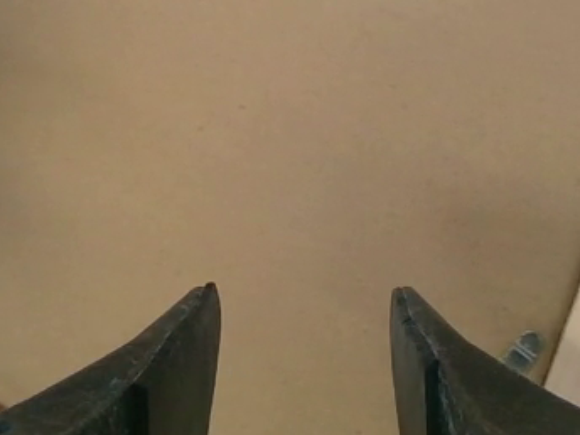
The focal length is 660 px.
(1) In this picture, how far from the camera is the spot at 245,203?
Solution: 10.4 inches
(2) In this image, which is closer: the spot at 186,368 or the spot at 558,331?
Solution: the spot at 186,368
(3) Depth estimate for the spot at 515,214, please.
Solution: 8.6 inches
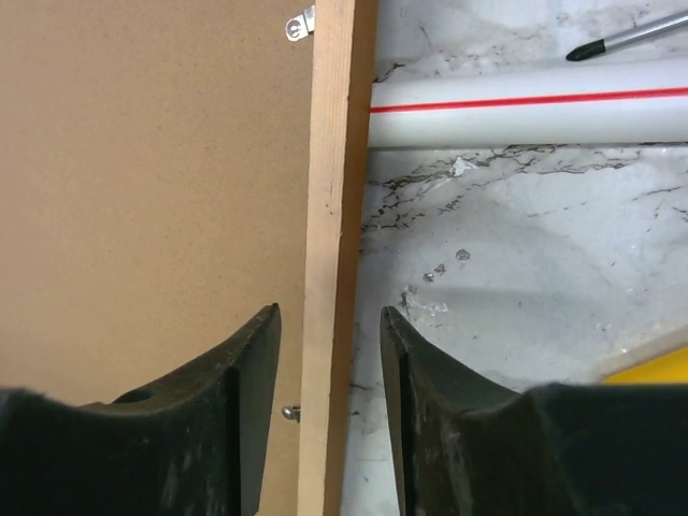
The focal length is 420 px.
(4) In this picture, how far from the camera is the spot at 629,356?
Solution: 6.4 inches
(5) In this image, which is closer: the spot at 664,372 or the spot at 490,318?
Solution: the spot at 664,372
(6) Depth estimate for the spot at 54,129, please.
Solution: 9.1 inches
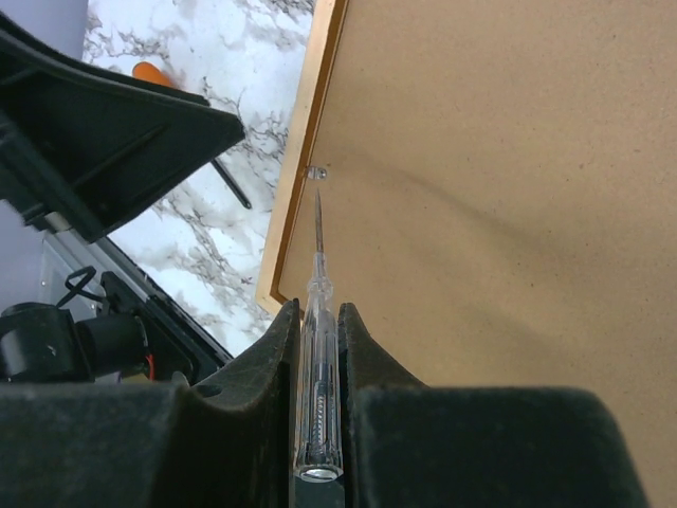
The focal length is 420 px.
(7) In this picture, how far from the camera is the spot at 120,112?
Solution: 6.7 inches
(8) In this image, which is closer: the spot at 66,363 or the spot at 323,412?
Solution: the spot at 323,412
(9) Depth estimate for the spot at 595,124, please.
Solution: 6.9 inches
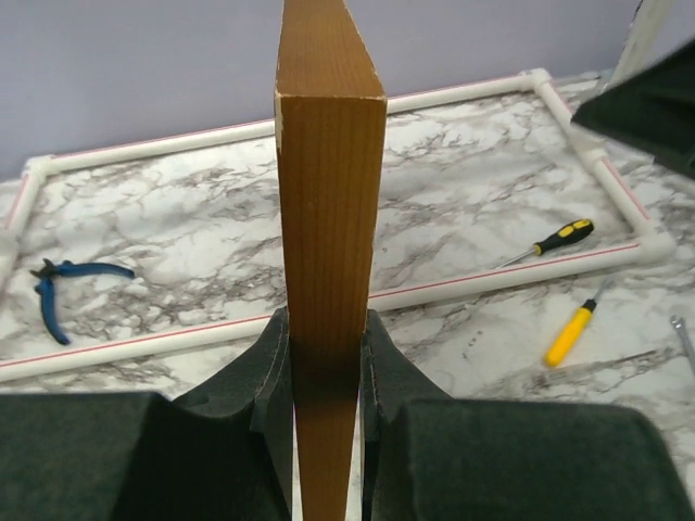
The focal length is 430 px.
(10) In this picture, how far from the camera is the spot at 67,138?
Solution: 28.2 inches
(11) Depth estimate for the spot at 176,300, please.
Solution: 22.2 inches
